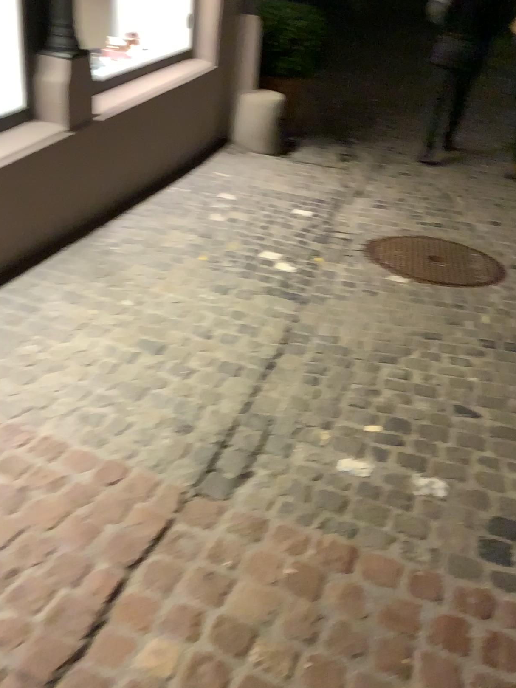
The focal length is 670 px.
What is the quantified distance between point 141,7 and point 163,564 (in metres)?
4.00

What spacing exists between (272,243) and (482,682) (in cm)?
255

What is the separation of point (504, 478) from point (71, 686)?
1.32m

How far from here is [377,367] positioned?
2522mm

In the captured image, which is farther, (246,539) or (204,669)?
(246,539)

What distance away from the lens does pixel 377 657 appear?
141 cm

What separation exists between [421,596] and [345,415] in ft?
2.46

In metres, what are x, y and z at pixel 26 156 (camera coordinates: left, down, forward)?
(0.94, -0.76, 2.73)

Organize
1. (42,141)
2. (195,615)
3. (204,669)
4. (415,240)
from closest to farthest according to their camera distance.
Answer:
(204,669) → (195,615) → (42,141) → (415,240)

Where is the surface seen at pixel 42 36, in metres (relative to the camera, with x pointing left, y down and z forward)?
(0.94, -1.35, 2.94)

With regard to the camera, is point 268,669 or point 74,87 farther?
point 74,87

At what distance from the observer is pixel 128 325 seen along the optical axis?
256 cm

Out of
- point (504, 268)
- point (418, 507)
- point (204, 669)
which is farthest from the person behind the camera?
point (504, 268)

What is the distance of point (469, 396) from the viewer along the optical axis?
2.39m

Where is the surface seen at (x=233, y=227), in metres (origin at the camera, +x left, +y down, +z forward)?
(0.13, -0.64, 3.71)

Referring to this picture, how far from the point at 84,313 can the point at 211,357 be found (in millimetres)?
545

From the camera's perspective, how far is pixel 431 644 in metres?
1.45

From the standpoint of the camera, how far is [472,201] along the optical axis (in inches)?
188

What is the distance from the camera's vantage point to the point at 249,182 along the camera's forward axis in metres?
4.50

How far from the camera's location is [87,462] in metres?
1.84

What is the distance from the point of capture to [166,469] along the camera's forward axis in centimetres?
188

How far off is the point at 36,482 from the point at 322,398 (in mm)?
989

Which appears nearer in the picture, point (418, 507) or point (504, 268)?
point (418, 507)
